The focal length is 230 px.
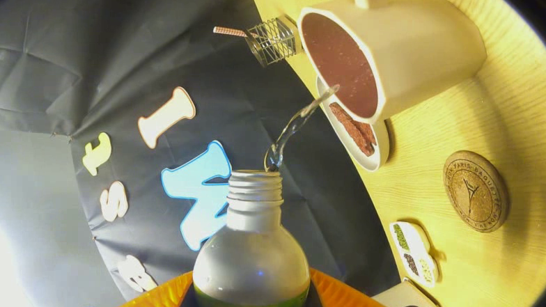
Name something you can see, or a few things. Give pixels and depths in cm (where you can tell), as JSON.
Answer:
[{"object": "silver bottle", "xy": [253, 268], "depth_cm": 8.8}, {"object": "clear stream", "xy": [297, 124]}, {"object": "round cork coaster", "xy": [476, 191]}, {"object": "white cup", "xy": [412, 51], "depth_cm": 7.0}, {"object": "wooden table", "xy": [503, 121]}, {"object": "small white dish", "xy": [414, 252], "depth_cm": 28.7}]

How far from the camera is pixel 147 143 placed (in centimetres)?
84.6

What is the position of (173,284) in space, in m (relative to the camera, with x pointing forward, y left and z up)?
(0.098, 0.054, -0.082)

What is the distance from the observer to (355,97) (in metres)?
0.127

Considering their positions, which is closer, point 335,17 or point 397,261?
point 335,17

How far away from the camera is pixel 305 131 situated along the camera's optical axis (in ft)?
2.163

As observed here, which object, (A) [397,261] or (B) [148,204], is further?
(B) [148,204]

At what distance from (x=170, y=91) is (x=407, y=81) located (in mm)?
939

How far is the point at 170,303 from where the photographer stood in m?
0.077

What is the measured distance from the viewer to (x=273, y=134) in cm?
68.6

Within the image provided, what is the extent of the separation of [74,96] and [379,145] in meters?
1.277

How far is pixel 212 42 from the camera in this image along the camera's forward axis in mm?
797

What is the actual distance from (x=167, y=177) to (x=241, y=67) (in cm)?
53.7

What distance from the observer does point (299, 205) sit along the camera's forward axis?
630 mm

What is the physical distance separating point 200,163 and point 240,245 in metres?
0.693

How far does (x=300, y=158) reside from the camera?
2.135 feet

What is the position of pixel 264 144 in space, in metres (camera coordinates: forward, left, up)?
(0.689, 0.024, 0.032)
